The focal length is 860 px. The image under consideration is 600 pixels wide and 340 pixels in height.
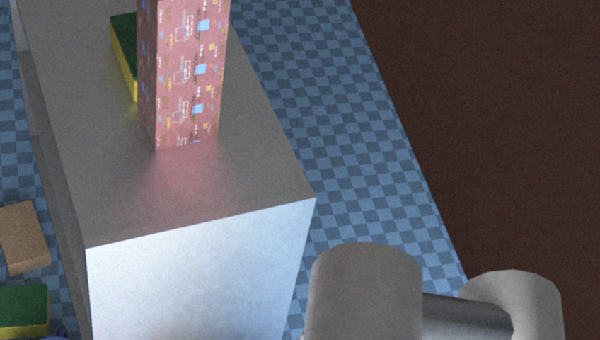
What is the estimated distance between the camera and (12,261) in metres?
1.208

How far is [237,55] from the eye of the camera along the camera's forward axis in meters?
1.030

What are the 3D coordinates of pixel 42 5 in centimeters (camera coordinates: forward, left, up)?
(104.0, 31.0, 19.8)

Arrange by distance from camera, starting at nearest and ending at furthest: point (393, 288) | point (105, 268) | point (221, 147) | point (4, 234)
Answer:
point (393, 288)
point (105, 268)
point (221, 147)
point (4, 234)

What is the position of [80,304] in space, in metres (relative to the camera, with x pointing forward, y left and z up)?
(1.193, 0.304, -0.186)

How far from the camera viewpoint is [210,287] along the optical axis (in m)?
0.967

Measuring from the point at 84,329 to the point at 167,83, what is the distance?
0.470 meters

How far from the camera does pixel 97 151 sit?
0.906m

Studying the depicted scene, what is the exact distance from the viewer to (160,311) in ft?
3.170

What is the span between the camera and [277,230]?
3.046 ft

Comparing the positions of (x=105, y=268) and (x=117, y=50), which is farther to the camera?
(x=117, y=50)

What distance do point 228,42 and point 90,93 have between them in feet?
0.604

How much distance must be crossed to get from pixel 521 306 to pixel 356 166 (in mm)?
675

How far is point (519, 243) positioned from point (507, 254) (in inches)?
2.25

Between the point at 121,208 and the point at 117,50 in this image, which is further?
the point at 117,50

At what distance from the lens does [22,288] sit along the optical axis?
1171 millimetres

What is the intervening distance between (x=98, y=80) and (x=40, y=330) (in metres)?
0.385

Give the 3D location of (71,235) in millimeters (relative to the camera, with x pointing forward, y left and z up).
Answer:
(1049, 278, -80)

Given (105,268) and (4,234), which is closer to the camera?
(105,268)

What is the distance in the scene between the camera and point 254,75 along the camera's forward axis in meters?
1.012

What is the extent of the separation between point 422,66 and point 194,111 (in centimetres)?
191.9

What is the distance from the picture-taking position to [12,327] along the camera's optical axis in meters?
1.140

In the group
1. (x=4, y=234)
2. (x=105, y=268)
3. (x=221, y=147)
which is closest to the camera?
(x=105, y=268)
